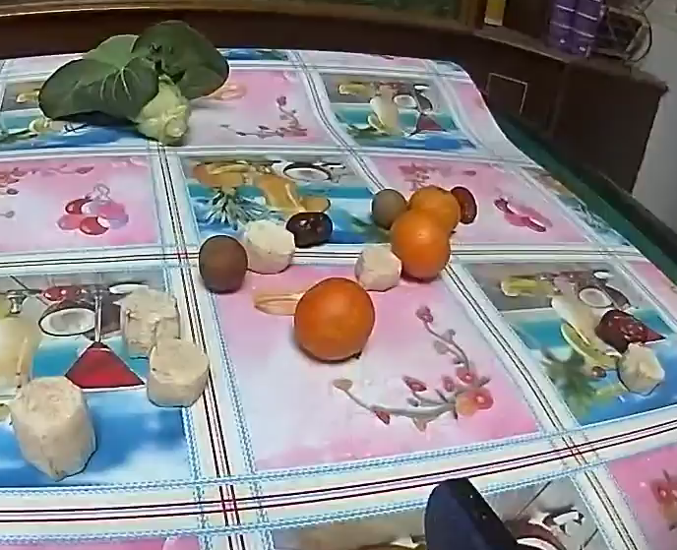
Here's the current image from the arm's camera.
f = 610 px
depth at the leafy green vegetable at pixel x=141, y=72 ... 40 centimeters.
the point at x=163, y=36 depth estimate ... 41 centimeters.
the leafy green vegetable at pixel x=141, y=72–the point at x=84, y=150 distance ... 7 centimeters.
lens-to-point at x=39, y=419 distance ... 16 centimeters.
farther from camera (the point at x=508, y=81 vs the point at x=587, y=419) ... The point at x=508, y=81.
